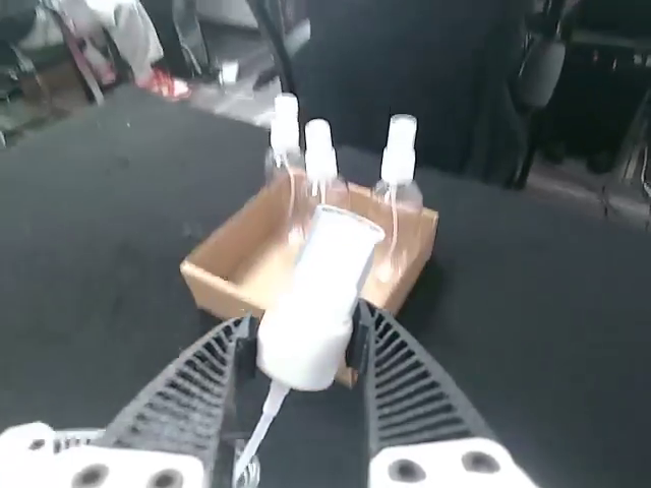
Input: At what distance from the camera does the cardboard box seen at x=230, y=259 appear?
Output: 396mm
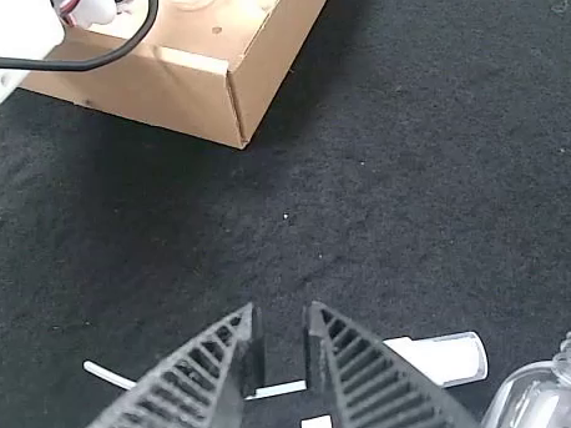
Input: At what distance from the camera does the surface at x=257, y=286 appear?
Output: 240mm
